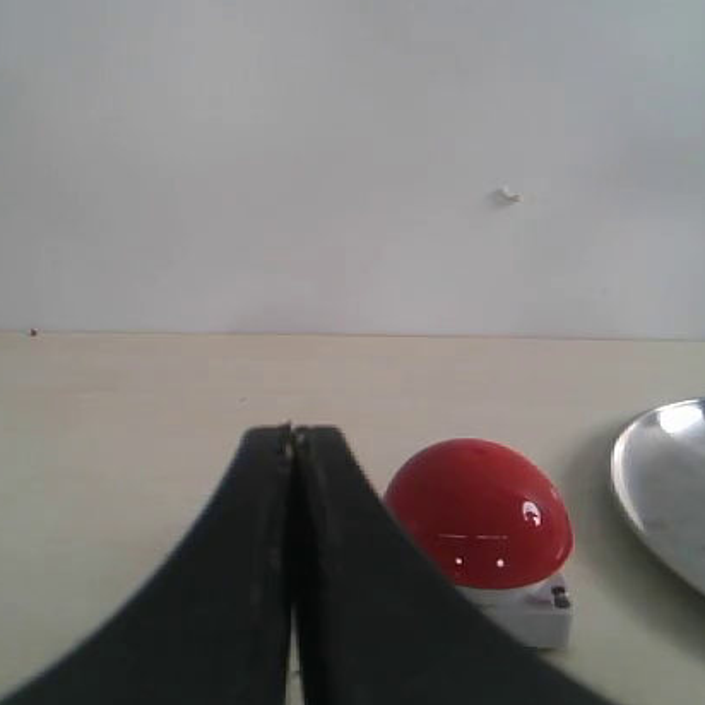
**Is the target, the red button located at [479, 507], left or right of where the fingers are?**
right

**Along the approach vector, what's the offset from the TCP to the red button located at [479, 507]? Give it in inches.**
9.1 in

